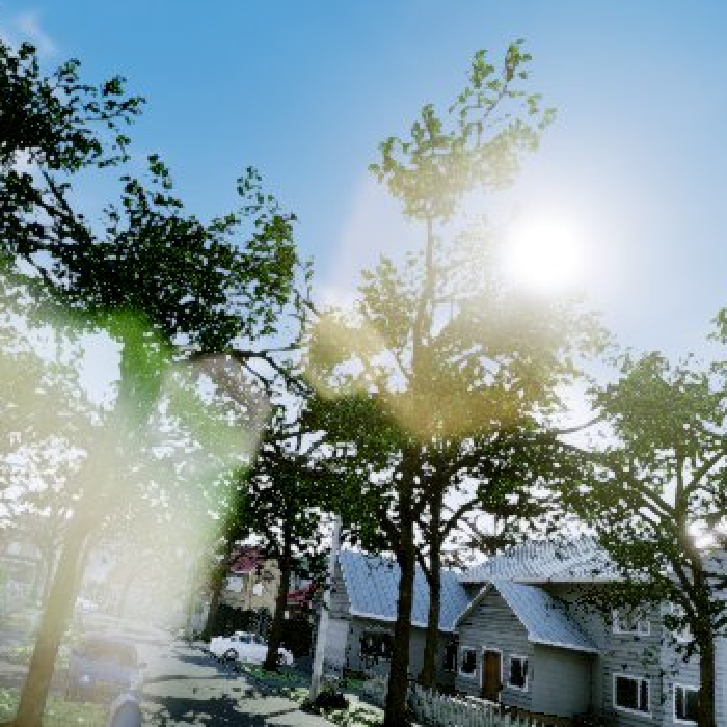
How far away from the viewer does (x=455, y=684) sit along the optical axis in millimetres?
33965

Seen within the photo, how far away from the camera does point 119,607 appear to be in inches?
2473

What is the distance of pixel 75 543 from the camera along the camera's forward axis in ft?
38.7

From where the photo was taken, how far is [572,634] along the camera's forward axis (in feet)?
101

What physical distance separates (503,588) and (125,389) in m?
24.8

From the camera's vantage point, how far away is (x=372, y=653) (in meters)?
33.3

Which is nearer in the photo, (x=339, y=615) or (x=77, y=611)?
(x=339, y=615)

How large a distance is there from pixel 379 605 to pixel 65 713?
24222 millimetres

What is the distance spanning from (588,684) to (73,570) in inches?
1023

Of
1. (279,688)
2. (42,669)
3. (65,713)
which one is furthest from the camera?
(279,688)

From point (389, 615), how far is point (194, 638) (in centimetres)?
1764

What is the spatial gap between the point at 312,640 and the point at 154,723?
26.4 metres

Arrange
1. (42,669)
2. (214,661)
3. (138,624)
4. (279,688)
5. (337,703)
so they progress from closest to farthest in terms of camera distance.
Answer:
(42,669) < (337,703) < (279,688) < (214,661) < (138,624)

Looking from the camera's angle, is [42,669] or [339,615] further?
[339,615]

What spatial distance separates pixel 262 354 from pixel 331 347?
190 cm

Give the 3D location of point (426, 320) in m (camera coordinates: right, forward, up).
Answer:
(2.03, 23.74, 1.45)

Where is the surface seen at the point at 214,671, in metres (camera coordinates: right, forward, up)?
(-6.56, 27.82, -13.38)

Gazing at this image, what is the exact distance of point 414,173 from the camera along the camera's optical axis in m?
14.6

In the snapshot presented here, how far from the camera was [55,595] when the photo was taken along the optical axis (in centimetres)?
1146

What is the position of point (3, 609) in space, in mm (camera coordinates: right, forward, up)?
(-17453, 29816, -11887)

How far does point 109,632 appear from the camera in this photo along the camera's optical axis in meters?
38.9

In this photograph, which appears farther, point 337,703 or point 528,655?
point 528,655

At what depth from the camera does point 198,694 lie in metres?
20.2
